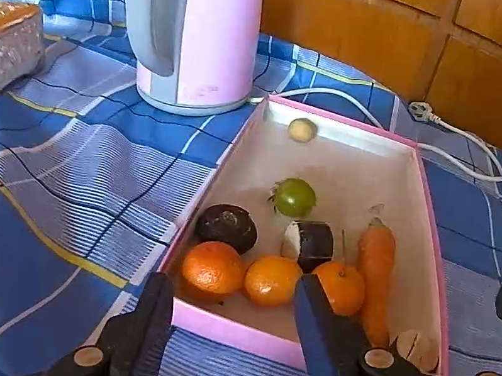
The pink-rimmed tray at (234,324) is where the carrot has to end up. Which way does it move, left or right?

Left.

To end up at the green fruit at (295,196), does the pink-rimmed tray at (234,324) have to move farther from the camera or closer to it?

Farther.

In the camera's frame, what displacement brings the green fruit at (295,196) to where the dark round fruit at (228,228) is? Give left/right, up/down and forward/back. In cm, please.

Left by 5.4cm; down by 2.0cm; back by 4.5cm.

The carrot doesn't move. Which way, right or left, does the pink kettle need to travel in the image to reach it?

Right.

in terms of distance from the camera, is the small pale ball farther or closer than the pink-rimmed tray at (234,324)?

Farther.

The small pale ball is fixed. To meet it, should the carrot go farther from the camera or closer to the camera? Reply with one of those two words.

Farther.

